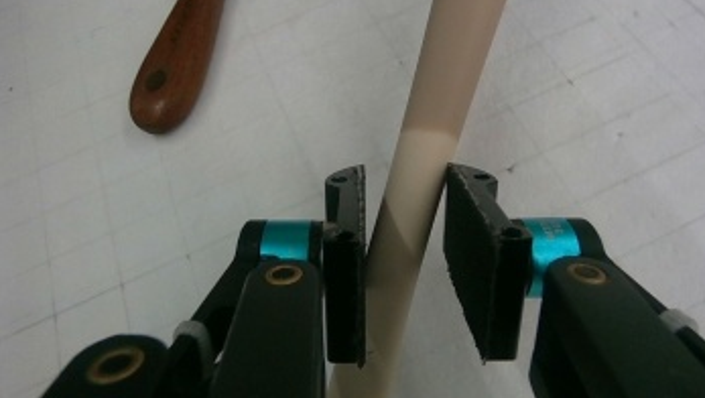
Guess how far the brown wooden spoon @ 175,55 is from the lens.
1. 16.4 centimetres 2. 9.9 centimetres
1

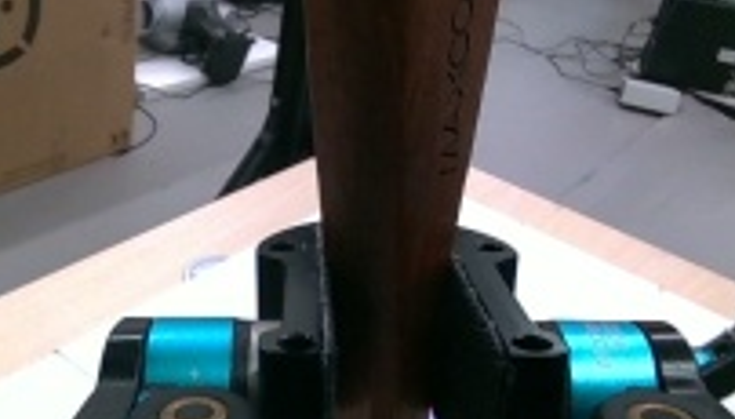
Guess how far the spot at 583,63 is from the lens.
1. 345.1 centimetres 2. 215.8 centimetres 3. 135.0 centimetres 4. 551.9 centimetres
1

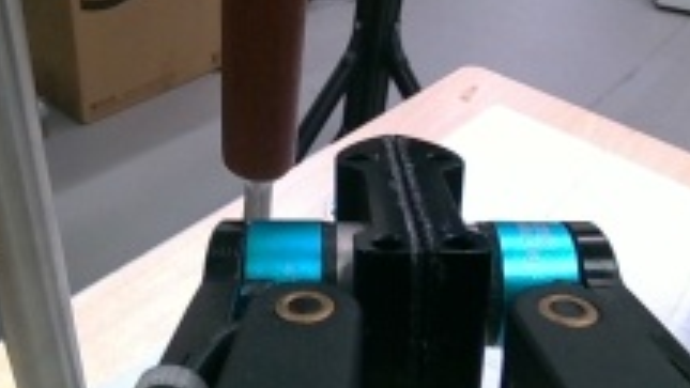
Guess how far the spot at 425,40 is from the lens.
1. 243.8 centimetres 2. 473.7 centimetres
1

